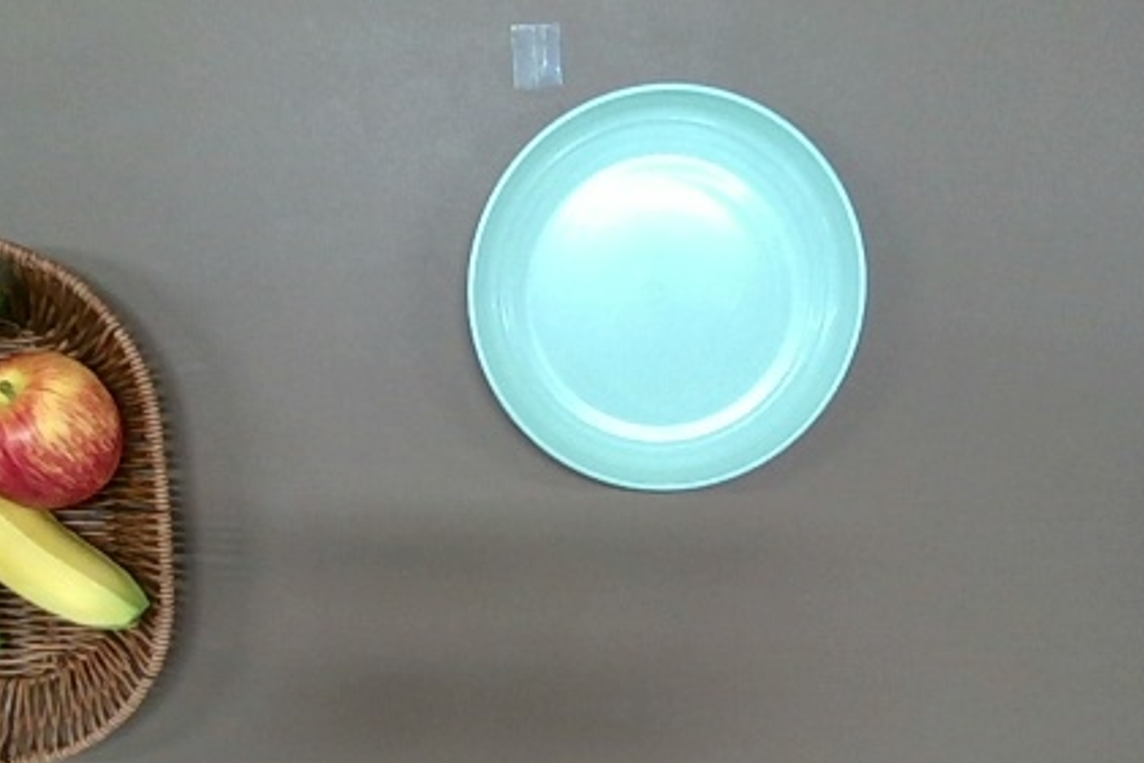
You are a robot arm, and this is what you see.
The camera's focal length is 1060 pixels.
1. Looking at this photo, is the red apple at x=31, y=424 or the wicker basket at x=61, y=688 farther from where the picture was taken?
wicker basket
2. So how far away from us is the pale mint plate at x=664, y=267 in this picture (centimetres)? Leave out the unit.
54
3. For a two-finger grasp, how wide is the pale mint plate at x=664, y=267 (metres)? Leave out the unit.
0.20
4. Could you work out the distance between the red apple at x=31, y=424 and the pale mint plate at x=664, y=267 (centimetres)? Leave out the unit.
32
